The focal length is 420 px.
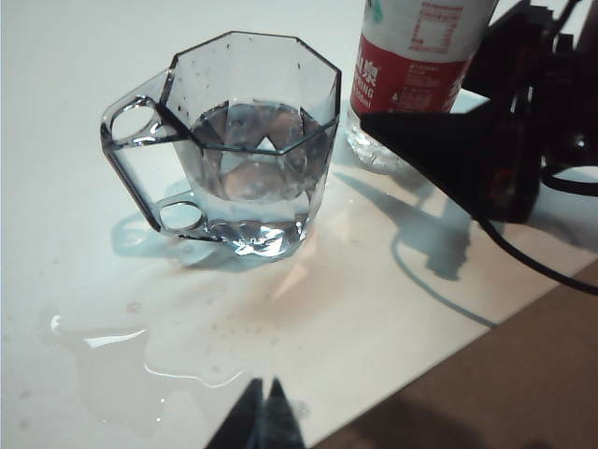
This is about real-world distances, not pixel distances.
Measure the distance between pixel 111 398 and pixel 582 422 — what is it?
0.774 feet

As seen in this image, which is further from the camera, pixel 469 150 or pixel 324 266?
pixel 324 266

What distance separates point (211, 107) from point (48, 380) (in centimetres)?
15.9

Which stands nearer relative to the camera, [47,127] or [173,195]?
[173,195]

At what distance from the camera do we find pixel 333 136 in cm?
18.3

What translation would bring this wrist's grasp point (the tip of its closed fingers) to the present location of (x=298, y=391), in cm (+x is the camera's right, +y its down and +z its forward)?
(0.5, 4.6, 12.1)

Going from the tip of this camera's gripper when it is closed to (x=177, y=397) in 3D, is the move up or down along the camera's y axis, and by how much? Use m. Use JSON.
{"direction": "down", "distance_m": 0.047}

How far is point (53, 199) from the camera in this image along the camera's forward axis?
27.0cm

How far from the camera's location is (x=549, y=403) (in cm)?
21.9

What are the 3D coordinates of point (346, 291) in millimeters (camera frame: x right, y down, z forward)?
(23, 38, 247)

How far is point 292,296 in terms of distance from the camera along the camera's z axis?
0.24m

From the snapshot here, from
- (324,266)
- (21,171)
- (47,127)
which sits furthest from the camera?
(47,127)

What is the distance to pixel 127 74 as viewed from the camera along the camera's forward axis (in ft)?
1.11

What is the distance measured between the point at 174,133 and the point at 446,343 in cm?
17.6

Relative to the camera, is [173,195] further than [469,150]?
Yes

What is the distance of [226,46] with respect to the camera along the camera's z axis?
0.20 metres

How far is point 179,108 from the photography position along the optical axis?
0.636 feet

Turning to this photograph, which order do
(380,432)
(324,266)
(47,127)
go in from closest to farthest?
(380,432), (324,266), (47,127)

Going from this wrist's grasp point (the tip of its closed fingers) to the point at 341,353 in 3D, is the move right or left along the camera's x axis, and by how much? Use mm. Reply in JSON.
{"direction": "right", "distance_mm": 28}

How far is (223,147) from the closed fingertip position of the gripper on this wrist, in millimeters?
102

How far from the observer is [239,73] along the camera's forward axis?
0.21 m

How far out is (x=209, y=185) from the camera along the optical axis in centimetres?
19.1

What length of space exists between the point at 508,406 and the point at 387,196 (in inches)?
5.50

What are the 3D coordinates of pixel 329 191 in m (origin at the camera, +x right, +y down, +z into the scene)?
(0.015, -0.023, 0.286)

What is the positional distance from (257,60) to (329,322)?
143 mm

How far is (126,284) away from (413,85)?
197 millimetres

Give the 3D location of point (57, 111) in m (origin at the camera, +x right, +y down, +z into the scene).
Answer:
(-0.182, -0.083, 0.311)
